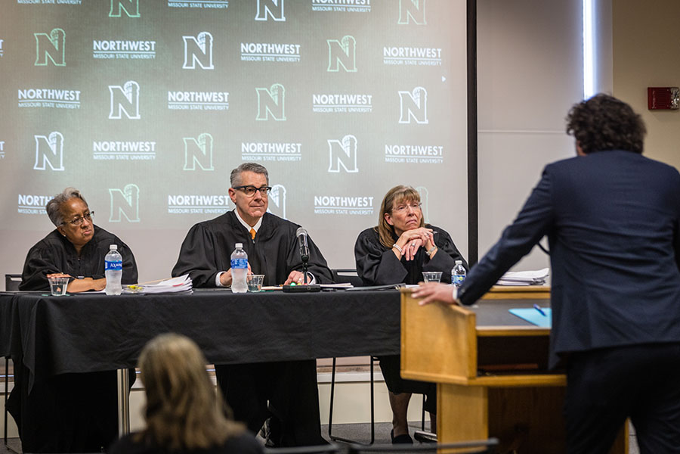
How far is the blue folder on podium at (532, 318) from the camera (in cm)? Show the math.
Opposite edges: (509, 312), (551, 312)
Physical span ≈ 14.2 cm
Span in the image = 551 - 509 = 42 px
Focal length ≈ 1530 px
Distance from the camera = focal length · physical span / span in the image = 1530 · 14.2 / 42 = 517.3 cm
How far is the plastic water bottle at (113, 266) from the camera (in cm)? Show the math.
Opposite edges: (113, 244), (113, 295)
Physical span ≈ 23.3 cm
Span in the image = 295 - 244 = 51 px
Distance from the camera = focal length · physical span / span in the image = 1530 · 23.3 / 51 = 699.0 cm
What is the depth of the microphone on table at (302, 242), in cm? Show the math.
Opposite edges: (301, 226), (304, 262)
Physical span ≈ 18.0 cm
Span in the image = √((304 - 301)² + (262 - 226)²) = 36 px
Distance from the camera = focal length · physical span / span in the image = 1530 · 18.0 / 36 = 765.0 cm
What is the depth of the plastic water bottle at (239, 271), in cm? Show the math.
Opposite edges: (239, 242), (239, 293)
Physical span ≈ 24.5 cm
Span in the image = 293 - 242 = 51 px
Distance from the camera = focal length · physical span / span in the image = 1530 · 24.5 / 51 = 735.0 cm
